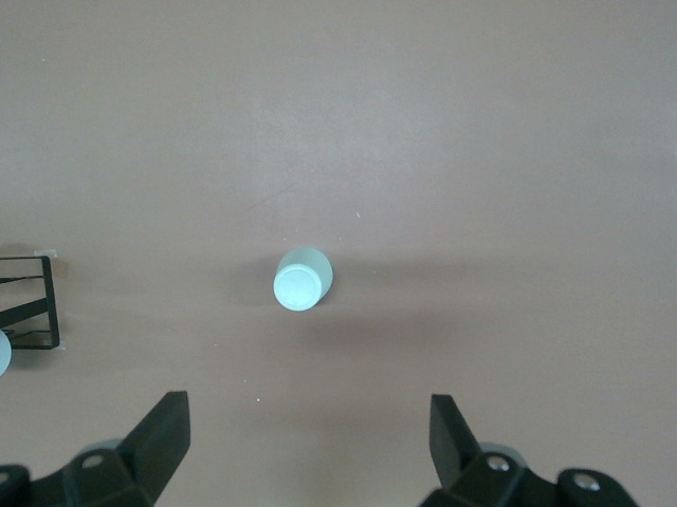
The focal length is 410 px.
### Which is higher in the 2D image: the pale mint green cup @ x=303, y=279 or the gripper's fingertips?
In the 2D image, the pale mint green cup @ x=303, y=279 appears higher than the gripper's fingertips.

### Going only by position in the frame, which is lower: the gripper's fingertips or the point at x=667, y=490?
In the frame, the point at x=667, y=490 appears lower than the gripper's fingertips.

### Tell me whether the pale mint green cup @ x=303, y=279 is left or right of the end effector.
My answer: left.

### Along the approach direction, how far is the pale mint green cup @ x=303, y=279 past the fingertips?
Estimated 0.309m.

